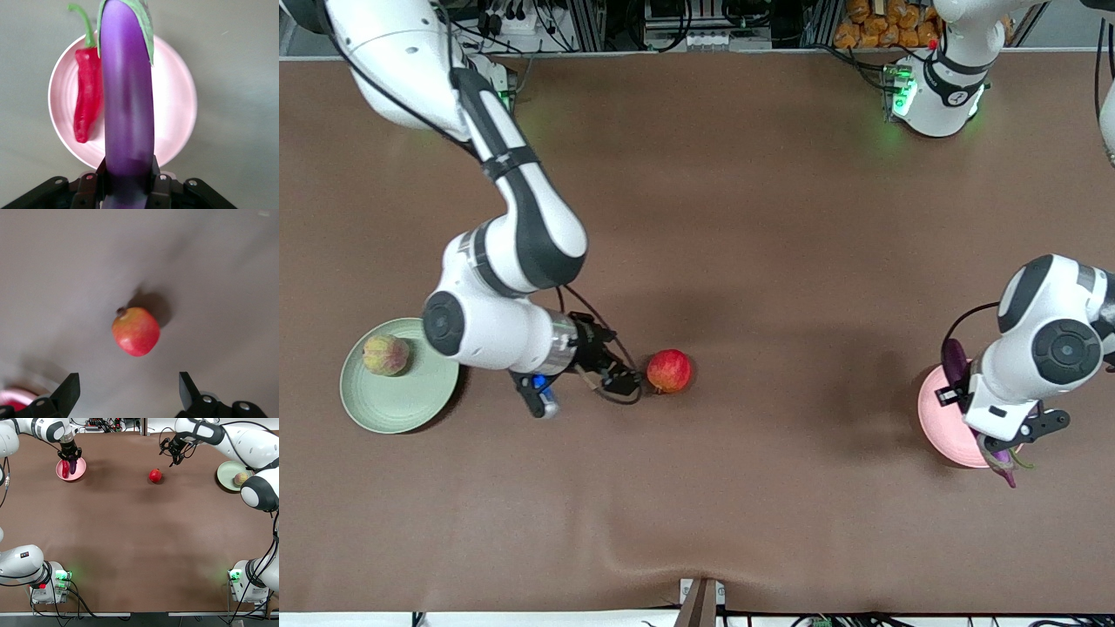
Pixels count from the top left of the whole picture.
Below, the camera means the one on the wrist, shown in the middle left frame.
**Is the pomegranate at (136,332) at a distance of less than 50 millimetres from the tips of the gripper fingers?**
no

